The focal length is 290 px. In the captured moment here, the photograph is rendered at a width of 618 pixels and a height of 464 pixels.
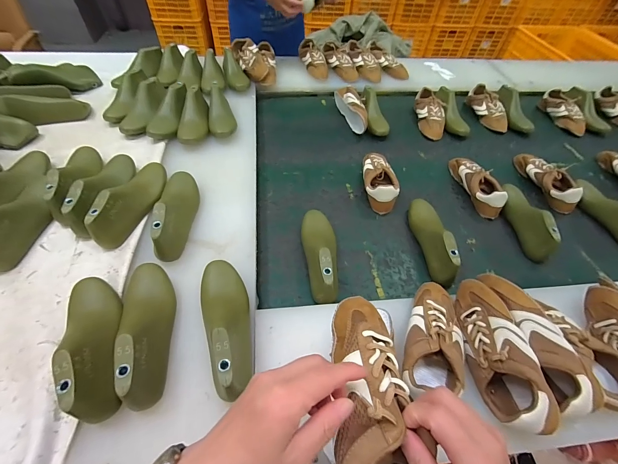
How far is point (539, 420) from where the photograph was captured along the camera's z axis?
1.217ft

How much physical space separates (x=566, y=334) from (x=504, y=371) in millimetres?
136

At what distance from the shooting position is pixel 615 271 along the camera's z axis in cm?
74.1

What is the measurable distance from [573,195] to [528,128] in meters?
0.369

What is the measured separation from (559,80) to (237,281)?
155.2 cm

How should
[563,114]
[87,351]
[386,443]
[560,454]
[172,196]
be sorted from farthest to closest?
1. [563,114]
2. [560,454]
3. [172,196]
4. [87,351]
5. [386,443]

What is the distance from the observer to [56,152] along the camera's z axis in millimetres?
757

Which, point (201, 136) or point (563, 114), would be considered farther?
point (563, 114)

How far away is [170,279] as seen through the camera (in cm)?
52.7

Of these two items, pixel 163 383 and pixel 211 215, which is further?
pixel 211 215

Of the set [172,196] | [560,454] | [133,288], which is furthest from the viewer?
[560,454]

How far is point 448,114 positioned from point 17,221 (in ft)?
3.852

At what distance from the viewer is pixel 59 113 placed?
0.823 m

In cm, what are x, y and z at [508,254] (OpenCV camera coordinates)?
(47.7, 5.4, 69.0)

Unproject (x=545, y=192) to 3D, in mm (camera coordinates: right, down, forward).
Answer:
(641, -106, 782)

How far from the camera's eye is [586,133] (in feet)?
3.366

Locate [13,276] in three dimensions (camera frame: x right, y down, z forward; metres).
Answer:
(-0.553, 0.082, 0.541)

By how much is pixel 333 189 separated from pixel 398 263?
26.7cm

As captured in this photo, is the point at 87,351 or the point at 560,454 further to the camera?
the point at 560,454

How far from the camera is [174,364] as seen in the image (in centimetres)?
46.0

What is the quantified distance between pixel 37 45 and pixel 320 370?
243.6 centimetres

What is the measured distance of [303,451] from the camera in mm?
187

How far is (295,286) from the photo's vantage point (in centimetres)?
60.1
